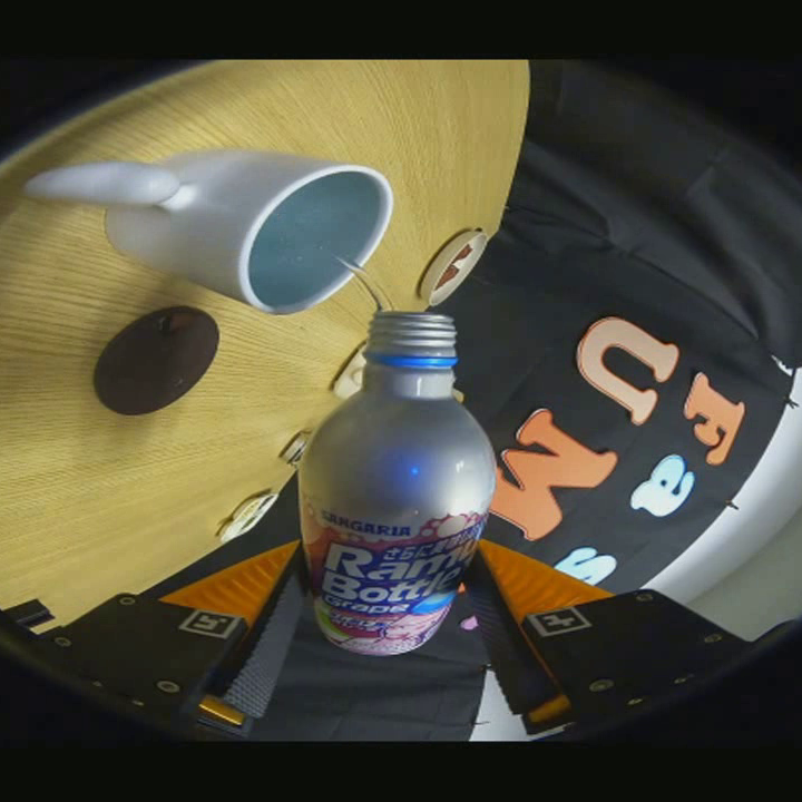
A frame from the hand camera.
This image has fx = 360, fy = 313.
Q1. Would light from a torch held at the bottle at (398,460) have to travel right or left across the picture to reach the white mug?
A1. Left.

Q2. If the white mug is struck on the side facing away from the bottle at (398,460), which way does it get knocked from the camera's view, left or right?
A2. Right.

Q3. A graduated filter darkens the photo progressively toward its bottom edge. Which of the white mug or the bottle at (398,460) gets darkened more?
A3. The bottle.

